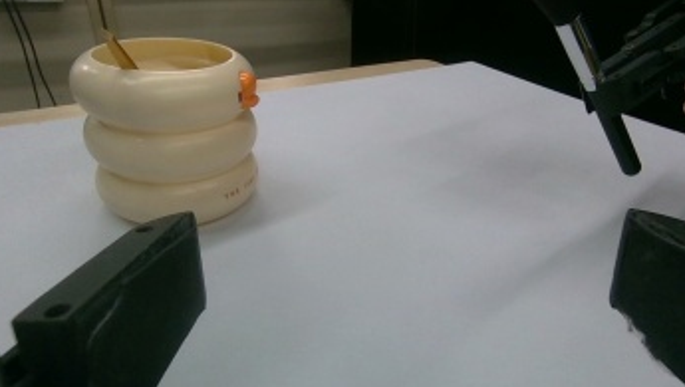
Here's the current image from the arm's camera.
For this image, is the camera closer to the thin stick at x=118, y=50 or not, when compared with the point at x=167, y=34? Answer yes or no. yes
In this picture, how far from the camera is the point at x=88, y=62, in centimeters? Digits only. 24.0
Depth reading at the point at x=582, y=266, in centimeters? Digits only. 27.4
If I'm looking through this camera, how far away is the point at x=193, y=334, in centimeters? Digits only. 21.0
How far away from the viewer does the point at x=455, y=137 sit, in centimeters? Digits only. 43.7
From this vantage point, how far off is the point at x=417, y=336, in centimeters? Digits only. 21.7
